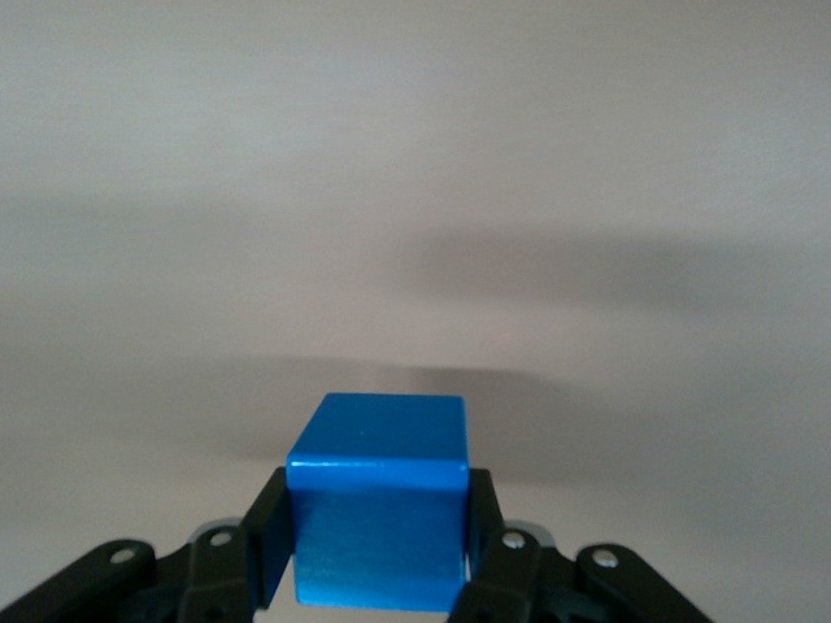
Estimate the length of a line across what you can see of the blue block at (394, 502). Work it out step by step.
Physical size ≈ 4.8 cm
Edges: (290, 498), (466, 505)
Size in pixels = √((466 - 290)² + (505 - 498)²) = 176 px
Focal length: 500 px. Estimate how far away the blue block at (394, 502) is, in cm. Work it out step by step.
Depth = focal length × physical size / size in pixels = 500 × 4.8 / 176 = 13.6 cm
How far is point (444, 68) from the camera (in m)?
0.203
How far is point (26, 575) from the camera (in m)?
0.284
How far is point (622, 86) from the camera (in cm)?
19.9
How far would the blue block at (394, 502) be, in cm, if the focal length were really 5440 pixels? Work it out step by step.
Depth = focal length × physical size / size in pixels = 5440 × 4.8 / 176 = 148.4 cm
